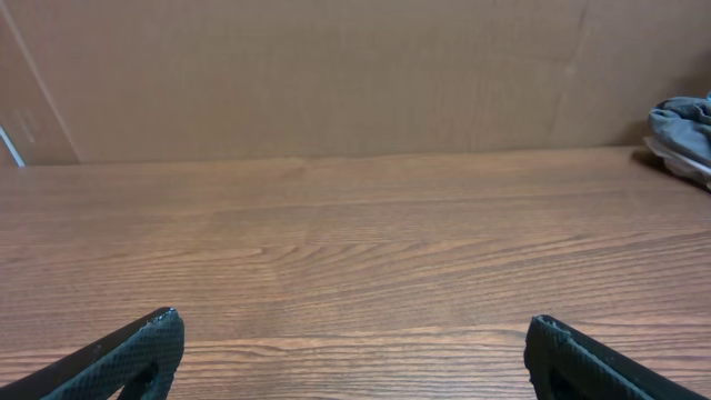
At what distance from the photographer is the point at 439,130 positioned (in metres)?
0.612

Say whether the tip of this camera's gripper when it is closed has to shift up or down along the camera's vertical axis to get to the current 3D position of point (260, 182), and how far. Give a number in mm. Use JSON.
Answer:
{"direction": "up", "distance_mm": 61}

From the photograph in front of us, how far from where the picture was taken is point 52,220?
458 mm

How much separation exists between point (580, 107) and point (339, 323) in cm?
56.3

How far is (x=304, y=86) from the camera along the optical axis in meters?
0.558

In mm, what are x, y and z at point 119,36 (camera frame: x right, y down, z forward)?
(-336, -233, 505)

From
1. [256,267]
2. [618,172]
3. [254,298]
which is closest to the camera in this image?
[254,298]

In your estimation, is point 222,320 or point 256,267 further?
point 256,267

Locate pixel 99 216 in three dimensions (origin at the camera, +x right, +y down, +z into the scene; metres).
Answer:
(-0.336, 0.020, 0.467)

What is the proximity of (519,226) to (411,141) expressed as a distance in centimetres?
25.0

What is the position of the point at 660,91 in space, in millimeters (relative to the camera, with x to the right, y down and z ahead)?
(516, -186, 607)

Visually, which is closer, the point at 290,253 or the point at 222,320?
the point at 222,320

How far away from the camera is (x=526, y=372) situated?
0.267m

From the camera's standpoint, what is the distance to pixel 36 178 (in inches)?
22.33

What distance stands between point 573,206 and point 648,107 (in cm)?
31.7

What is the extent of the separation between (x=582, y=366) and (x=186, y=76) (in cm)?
59.9

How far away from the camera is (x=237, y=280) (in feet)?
1.176

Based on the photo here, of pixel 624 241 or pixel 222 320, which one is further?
pixel 624 241

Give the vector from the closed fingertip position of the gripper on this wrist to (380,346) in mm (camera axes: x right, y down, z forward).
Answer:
(20, 83, 195)

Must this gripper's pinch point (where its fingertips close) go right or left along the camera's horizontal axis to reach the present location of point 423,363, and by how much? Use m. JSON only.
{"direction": "right", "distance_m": 0.052}

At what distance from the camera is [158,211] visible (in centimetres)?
47.3

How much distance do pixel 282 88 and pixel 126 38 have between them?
0.742ft

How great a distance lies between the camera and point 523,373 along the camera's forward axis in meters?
0.266

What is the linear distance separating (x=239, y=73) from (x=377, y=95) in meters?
0.213

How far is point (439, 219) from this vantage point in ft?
1.470

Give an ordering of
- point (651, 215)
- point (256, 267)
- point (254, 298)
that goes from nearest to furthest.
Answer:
point (254, 298) < point (256, 267) < point (651, 215)

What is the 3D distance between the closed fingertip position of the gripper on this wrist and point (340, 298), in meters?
0.247
